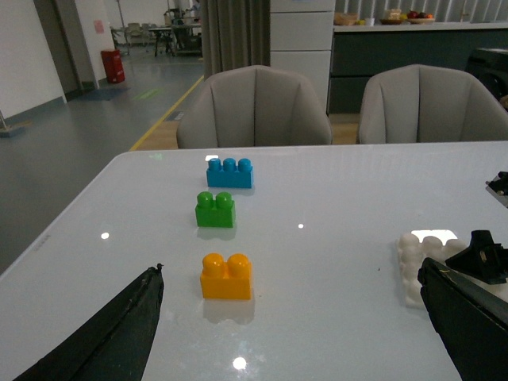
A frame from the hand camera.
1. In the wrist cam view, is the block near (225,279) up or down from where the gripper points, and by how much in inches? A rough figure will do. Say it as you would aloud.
nine inches down
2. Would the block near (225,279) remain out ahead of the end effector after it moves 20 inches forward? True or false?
false
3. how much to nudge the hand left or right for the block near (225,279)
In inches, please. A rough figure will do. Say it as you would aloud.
two inches to the left
